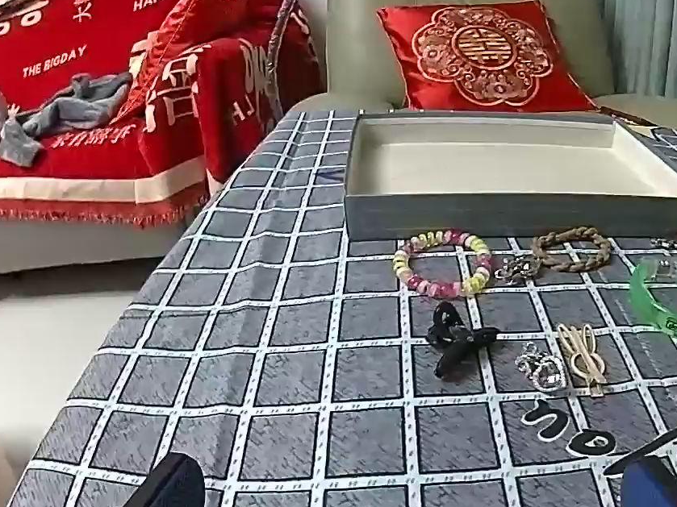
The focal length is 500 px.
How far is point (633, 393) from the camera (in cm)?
23.0
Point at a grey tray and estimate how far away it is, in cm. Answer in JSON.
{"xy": [478, 172], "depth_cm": 43.9}
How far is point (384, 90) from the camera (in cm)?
113.6
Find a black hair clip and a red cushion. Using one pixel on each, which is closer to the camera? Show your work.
Black hair clip: at (451, 335), depth ≈ 24.6 cm
Red cushion: at (469, 56), depth ≈ 96.7 cm
Comparison: 24.6 < 96.7
Answer: black hair clip
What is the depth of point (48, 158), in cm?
94.0
